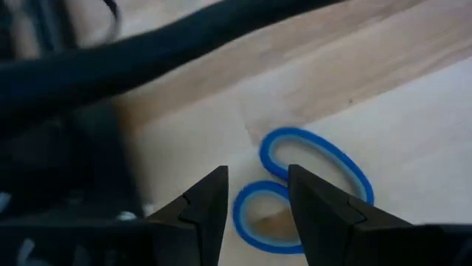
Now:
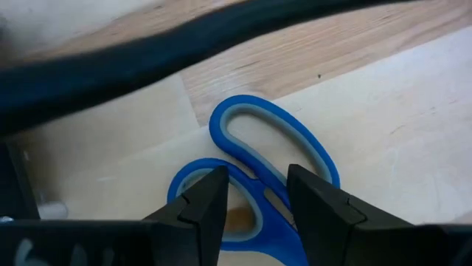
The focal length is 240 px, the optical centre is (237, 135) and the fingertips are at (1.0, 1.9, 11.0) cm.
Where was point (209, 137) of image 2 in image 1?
[260, 163]
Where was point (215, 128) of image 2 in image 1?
[265, 155]
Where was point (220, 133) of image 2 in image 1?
[269, 159]
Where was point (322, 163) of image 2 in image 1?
[357, 179]
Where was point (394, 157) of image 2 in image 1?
[420, 169]
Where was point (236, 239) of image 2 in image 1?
[287, 244]
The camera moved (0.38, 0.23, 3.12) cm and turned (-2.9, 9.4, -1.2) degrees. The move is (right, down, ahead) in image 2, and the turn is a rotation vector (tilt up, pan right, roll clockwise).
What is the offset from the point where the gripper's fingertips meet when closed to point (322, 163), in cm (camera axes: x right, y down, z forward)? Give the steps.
In image 1: (357, 179)
Lens distortion: small
Corrected for the turn = (357, 179) rotated by (2.9, -9.4, 1.2) degrees = (310, 166)
Disparity in x = 310 − 322 = -12 px
Pixels from centre = 310 − 237 = 73 px
Depth = (focal length × move right − pixels from centre × move ahead) ÷ disparity = (240 × 0.38 − 73 × 3.12) ÷ (-12) = (91.2 − 227.76) ÷ (-12) = -136.56 ÷ (-12) = 11.4 cm
Right of the camera = (x − centre x) × depth ÷ focal length = (322 − 237) × 11.4 ÷ 240 = 4.0 cm
Down from the camera = (y − centre y) × depth ÷ focal length = (163 − 135) × 11.4 ÷ 240 = 1.3 cm
From the fingertips = (right, down, depth) − fingertips = (4.0, 1.3, 11.4) − (1.0, 1.9, 11.0) = (3.0, -0.6, 0.4) cm
Would closing now pinch that exact spot? maybe
